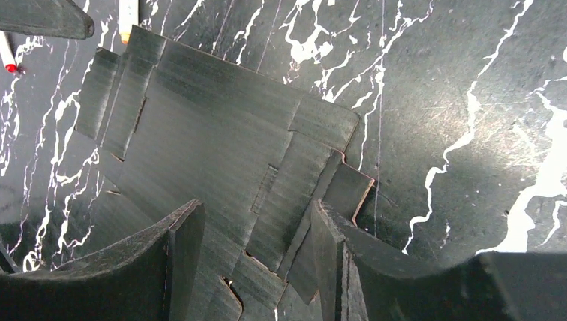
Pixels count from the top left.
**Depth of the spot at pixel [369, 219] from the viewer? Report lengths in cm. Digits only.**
16.6

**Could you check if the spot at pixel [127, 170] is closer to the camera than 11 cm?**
no

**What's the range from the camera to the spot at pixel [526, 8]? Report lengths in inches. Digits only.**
5.4

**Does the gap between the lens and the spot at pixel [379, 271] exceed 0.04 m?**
yes

